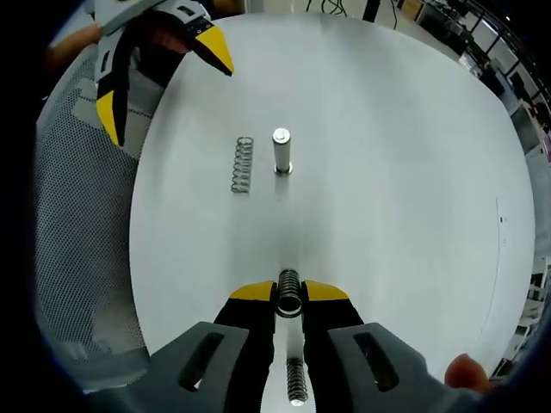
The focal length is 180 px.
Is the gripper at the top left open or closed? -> Open
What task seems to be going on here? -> Two grippers seem to be handling small metal parts at a white table, perhaps to assemble them.
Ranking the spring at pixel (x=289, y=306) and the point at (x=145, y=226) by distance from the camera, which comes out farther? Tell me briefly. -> That's the point at (x=145, y=226).
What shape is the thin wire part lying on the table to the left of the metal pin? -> It is a long, narrow coil.
